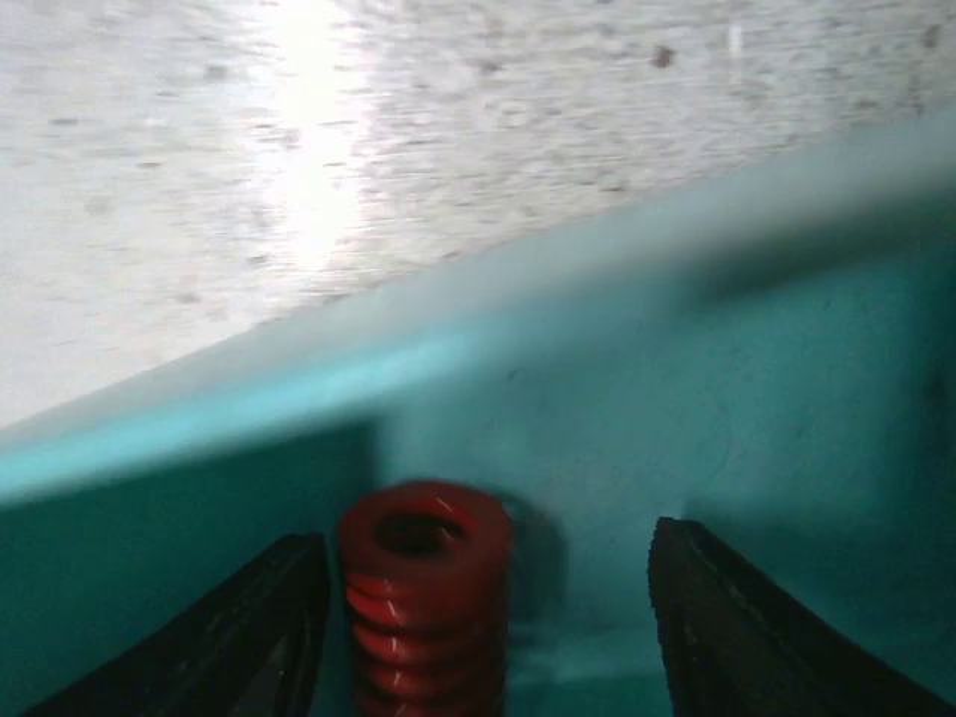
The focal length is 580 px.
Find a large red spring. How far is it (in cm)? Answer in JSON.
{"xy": [426, 544], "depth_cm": 10.3}
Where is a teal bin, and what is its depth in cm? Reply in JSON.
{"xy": [722, 354], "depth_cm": 9.3}
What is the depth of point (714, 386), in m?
0.096
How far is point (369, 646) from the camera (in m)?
0.090
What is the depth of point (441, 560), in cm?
9.0
